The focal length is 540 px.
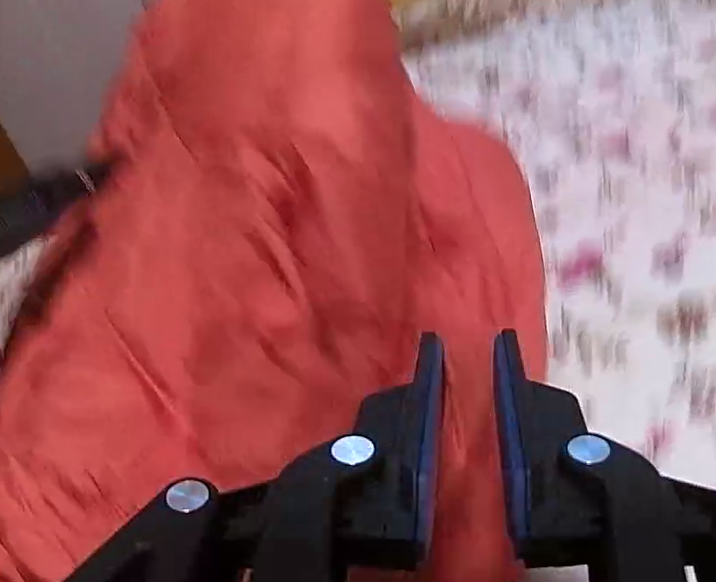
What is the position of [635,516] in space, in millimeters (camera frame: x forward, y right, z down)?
(60, 35, 32)

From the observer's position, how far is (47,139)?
1.68m

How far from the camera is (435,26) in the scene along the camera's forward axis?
912mm

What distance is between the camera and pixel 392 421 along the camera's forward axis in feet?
0.30

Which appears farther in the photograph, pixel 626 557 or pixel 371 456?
pixel 371 456

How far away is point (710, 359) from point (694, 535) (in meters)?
0.18

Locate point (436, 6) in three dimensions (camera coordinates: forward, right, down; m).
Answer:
(0.880, 0.131, -0.523)

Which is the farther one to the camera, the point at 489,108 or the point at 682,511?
the point at 489,108

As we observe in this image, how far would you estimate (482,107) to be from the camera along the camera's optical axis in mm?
449

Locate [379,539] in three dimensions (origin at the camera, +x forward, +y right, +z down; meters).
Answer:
(0.069, 0.002, 0.035)

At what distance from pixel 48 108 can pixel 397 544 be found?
6.549ft

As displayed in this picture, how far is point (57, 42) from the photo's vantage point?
1.42 meters

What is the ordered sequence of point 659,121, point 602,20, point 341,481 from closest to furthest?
point 341,481 < point 659,121 < point 602,20

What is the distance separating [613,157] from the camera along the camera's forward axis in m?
0.33

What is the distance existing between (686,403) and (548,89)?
0.33 metres

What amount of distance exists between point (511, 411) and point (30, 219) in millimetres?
210

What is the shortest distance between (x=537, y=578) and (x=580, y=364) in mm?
106

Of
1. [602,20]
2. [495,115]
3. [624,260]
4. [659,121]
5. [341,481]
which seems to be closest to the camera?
[341,481]

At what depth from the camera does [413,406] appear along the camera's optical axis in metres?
0.10

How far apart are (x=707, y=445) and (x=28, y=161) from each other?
2.19 metres

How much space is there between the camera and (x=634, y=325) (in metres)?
0.24

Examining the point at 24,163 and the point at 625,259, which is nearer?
the point at 625,259

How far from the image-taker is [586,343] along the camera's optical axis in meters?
0.24
